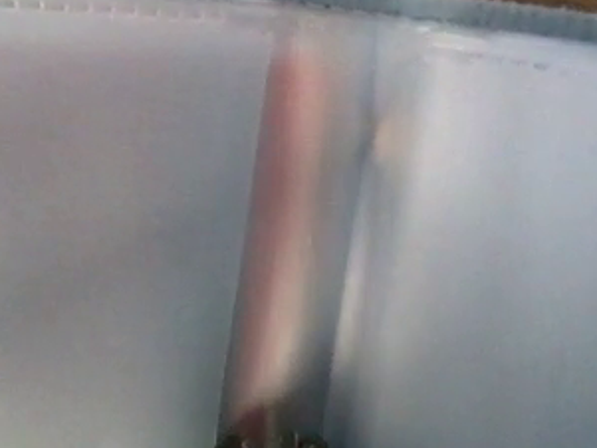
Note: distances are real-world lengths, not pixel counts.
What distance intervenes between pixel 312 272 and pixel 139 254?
0.02m

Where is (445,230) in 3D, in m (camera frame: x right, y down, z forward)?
(0.015, 0.001, 0.079)

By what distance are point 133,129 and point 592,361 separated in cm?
4.7

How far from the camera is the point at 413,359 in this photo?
83 mm

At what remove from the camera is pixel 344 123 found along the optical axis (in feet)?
0.27

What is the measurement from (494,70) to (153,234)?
37mm

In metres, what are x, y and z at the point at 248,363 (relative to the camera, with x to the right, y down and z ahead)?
(-0.006, 0.016, 0.090)

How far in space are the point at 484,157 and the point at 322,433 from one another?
0.126 feet

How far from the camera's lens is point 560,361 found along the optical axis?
73 mm

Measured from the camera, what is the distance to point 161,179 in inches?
3.00

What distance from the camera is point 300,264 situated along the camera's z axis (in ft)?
0.28

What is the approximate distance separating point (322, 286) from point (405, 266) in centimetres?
1.0

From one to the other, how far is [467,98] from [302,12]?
0.84 inches

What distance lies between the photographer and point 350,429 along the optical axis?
0.09m

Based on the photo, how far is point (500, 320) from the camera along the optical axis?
0.251ft

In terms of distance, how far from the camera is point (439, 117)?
0.256 feet

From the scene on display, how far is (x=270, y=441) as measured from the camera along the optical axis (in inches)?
3.58

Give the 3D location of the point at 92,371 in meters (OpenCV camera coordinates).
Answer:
(-0.021, 0.015, 0.078)
